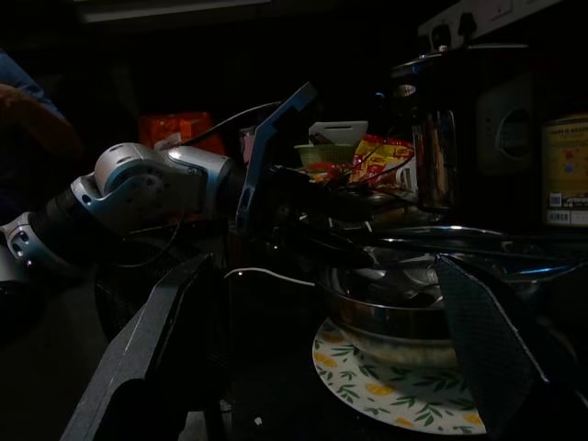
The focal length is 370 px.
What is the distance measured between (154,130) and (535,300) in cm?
117.8

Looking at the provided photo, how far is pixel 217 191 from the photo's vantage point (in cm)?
33.1

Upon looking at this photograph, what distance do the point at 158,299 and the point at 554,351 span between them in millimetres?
77

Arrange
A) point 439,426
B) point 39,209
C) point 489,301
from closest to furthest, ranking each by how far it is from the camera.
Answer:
1. point 489,301
2. point 439,426
3. point 39,209

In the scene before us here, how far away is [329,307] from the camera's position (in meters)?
0.29

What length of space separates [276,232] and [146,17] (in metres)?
1.13

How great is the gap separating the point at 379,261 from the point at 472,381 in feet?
0.76

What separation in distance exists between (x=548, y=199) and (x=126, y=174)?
522 mm

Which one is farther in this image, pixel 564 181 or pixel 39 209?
pixel 564 181

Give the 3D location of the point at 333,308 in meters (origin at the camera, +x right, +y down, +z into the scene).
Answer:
(0.031, 0.072, 0.282)

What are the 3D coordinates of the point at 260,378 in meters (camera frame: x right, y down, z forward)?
(-0.025, 0.132, 0.295)

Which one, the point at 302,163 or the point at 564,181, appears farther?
the point at 302,163

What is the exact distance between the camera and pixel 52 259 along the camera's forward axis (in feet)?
0.99

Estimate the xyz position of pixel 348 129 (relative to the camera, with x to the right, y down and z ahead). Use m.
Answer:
(0.158, -0.233, 1.057)

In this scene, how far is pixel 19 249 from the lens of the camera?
30.0 cm

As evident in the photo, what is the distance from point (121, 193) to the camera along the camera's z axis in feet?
0.97

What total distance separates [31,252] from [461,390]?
330mm

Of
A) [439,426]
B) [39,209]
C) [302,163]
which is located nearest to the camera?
[439,426]

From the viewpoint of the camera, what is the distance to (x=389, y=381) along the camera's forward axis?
0.26 m

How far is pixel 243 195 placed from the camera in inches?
11.59

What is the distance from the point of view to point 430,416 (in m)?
0.22

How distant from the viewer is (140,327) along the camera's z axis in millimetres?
73

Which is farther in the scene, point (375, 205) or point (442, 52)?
point (375, 205)
